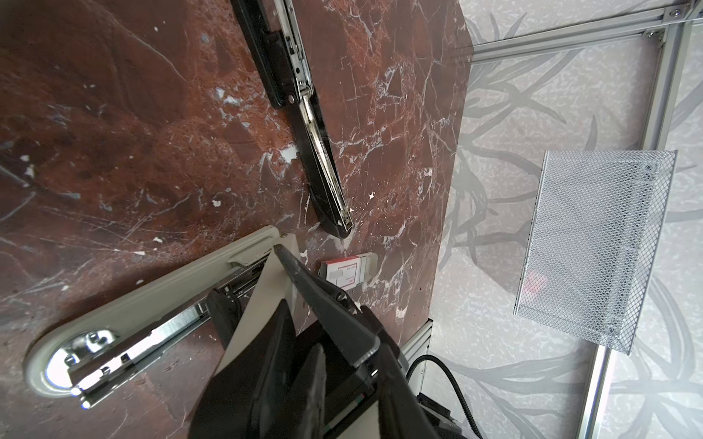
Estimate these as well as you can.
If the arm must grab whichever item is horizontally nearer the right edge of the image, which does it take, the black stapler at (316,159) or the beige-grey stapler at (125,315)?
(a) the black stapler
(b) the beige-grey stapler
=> (a) the black stapler
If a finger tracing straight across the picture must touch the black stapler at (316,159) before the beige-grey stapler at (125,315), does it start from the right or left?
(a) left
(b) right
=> (b) right
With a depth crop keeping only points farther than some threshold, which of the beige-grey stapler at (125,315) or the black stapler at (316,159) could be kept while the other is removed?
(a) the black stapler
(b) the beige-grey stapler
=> (a) the black stapler
